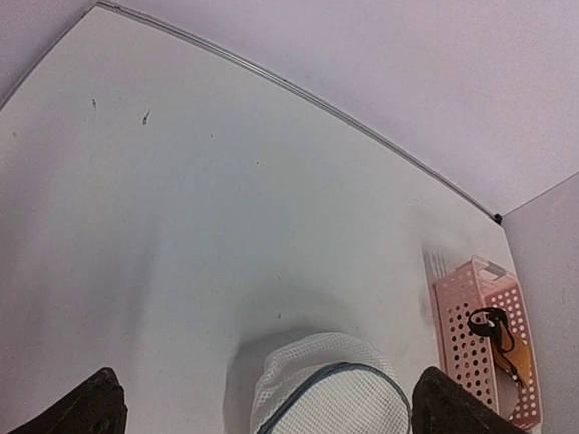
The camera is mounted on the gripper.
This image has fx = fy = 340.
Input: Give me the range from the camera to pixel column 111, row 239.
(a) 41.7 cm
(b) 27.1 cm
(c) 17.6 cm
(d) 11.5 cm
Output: (b) 27.1 cm
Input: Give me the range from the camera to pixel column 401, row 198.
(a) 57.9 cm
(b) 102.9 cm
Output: (a) 57.9 cm
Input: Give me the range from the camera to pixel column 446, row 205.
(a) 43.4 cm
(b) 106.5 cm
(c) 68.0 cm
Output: (c) 68.0 cm
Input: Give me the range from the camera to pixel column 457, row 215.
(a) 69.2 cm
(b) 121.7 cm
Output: (a) 69.2 cm
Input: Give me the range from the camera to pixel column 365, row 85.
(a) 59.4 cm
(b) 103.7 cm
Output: (a) 59.4 cm
